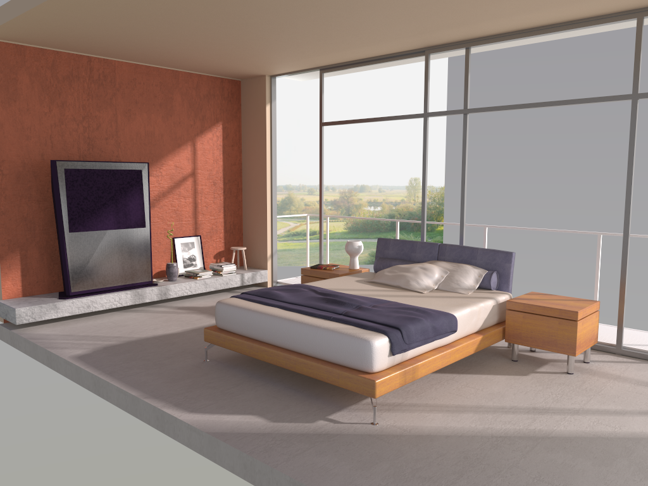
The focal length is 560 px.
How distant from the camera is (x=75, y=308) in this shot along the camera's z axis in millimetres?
6425

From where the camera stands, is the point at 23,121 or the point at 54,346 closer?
the point at 54,346

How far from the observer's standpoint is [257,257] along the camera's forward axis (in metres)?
8.66

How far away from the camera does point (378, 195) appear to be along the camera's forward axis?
25883 millimetres

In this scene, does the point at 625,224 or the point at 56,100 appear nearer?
the point at 625,224

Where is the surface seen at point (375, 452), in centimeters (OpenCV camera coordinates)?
(31, 127, 341)

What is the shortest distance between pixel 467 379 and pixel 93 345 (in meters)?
3.60

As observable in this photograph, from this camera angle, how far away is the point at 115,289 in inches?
272

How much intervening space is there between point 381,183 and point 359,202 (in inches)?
52.1

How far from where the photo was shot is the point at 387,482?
307 centimetres

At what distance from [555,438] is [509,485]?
2.38 ft

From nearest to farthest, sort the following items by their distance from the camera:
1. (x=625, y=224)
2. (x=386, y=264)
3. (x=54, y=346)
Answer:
(x=625, y=224), (x=54, y=346), (x=386, y=264)

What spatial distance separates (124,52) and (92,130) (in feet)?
3.42

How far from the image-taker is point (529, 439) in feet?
11.8

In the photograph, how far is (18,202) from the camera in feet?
21.1

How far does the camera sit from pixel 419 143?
1018 inches

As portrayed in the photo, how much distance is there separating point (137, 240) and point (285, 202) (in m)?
18.4

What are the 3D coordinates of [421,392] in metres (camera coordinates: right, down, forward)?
(0.76, 1.16, 4.38)

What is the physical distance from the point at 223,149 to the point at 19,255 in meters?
3.21

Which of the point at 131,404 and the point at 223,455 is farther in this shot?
the point at 131,404

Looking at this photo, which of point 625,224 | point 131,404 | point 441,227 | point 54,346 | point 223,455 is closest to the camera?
point 223,455

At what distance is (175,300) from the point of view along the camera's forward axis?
25.0 ft

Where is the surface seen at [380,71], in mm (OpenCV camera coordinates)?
(2520, -7701, 25248)
